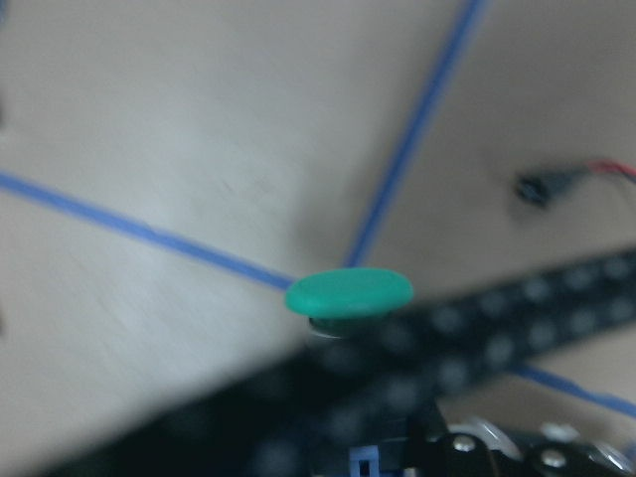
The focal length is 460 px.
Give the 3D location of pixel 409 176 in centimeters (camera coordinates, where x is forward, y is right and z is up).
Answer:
(27.4, 5.3, 3.8)

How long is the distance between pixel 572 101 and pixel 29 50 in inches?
12.11

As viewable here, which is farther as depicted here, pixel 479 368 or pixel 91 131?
pixel 91 131

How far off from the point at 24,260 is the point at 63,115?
0.303ft

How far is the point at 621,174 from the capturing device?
0.28 meters

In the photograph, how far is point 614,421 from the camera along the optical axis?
1.047ft

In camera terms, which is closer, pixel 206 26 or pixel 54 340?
pixel 206 26

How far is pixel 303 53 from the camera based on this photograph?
256 mm

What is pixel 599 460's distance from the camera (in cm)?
10.6

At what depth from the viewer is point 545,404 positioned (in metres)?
0.31

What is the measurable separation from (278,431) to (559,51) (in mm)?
257

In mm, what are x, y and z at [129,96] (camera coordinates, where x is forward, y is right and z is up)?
(259, -108, 81)

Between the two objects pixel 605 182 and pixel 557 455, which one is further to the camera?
pixel 605 182

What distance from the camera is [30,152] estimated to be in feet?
0.87

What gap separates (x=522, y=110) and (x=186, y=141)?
195 mm

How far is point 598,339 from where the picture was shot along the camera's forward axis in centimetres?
30.3

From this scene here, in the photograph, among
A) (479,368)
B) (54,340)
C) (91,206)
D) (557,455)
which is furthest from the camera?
(54,340)

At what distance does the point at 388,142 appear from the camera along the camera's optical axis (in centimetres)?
26.9

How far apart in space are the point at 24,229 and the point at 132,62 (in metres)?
0.12

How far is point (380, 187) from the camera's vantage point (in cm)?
27.5

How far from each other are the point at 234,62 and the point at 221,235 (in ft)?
0.33

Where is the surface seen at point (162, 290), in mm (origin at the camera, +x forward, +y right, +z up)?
(288, -99, -31)

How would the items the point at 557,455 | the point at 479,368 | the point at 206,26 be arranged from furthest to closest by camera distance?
1. the point at 206,26
2. the point at 479,368
3. the point at 557,455
